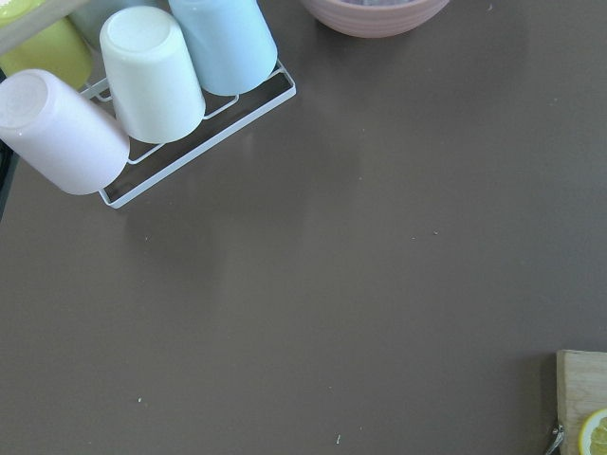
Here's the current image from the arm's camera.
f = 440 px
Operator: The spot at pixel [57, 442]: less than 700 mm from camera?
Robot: yes
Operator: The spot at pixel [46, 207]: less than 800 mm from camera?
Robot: yes
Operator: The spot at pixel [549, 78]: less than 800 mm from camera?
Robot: yes
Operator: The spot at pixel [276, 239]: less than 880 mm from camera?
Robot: yes
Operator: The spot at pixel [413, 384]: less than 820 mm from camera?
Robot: yes
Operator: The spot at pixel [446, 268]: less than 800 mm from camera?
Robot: yes
